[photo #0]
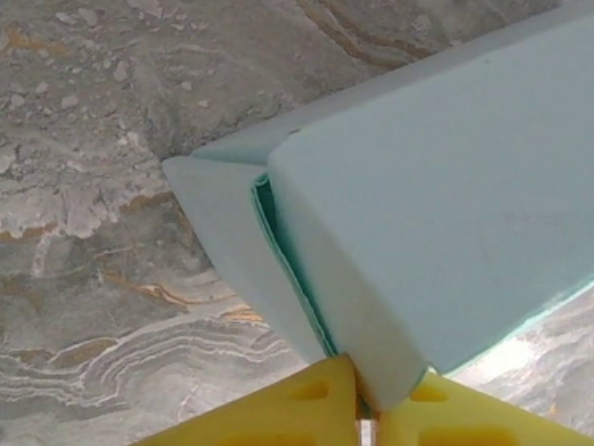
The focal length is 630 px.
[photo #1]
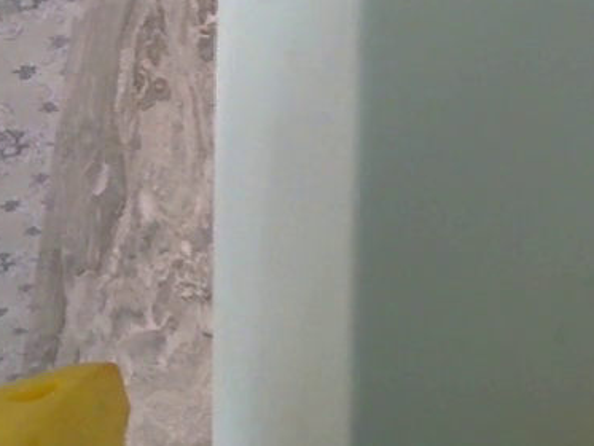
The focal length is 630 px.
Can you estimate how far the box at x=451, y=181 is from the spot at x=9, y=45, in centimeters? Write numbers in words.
Forty-four centimetres.
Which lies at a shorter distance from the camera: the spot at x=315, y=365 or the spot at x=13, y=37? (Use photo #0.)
The spot at x=315, y=365.
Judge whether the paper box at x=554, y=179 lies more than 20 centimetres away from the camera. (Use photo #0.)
No.
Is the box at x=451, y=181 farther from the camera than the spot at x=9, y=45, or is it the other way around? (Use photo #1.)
The spot at x=9, y=45.
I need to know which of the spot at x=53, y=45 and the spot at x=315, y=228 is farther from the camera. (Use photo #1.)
The spot at x=53, y=45.
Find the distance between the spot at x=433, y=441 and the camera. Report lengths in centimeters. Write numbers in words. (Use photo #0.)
Seven centimetres.
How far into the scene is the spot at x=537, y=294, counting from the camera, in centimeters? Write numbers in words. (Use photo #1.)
Six centimetres.
